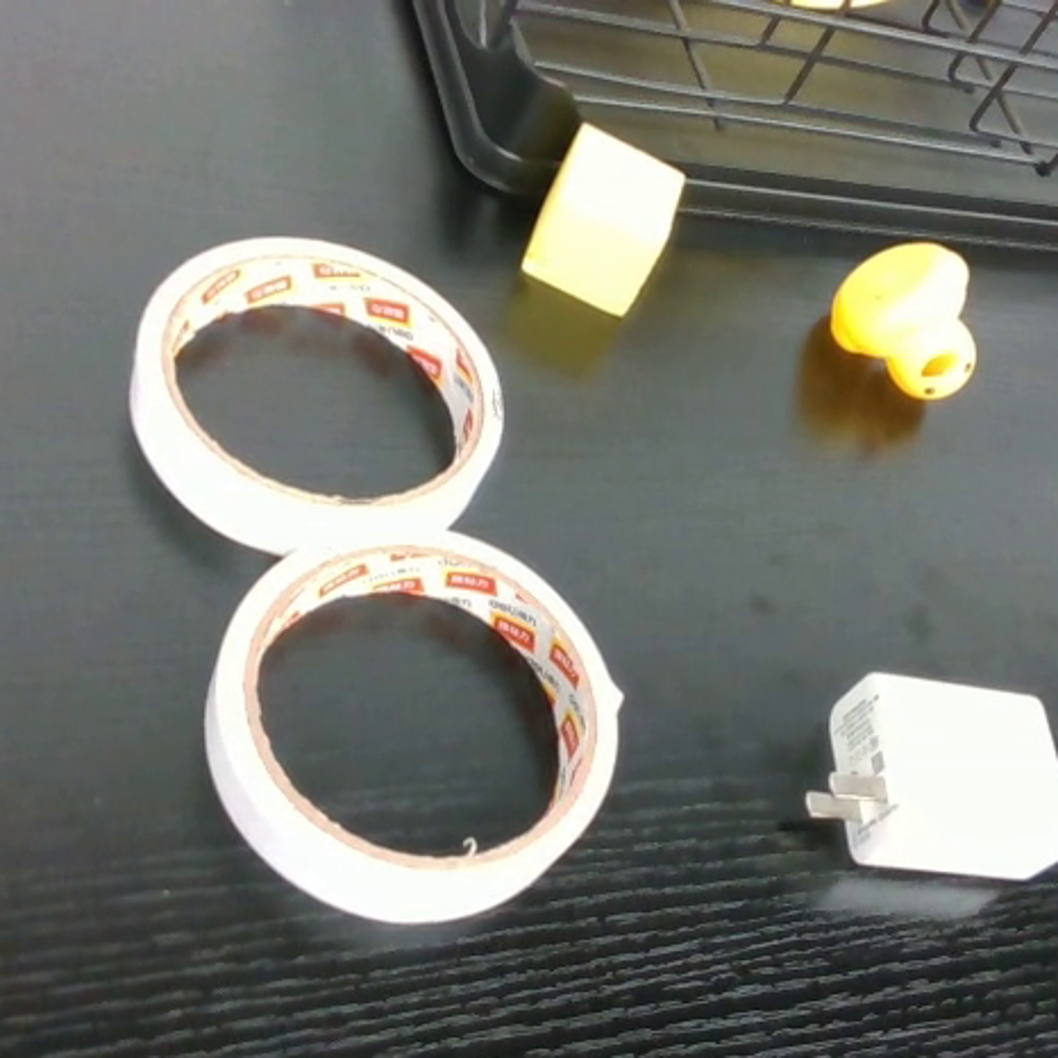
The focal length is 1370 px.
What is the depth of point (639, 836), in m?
0.35
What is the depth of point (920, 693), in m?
0.38
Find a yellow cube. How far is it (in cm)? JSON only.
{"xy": [609, 214], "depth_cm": 43.4}
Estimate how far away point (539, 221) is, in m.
0.45
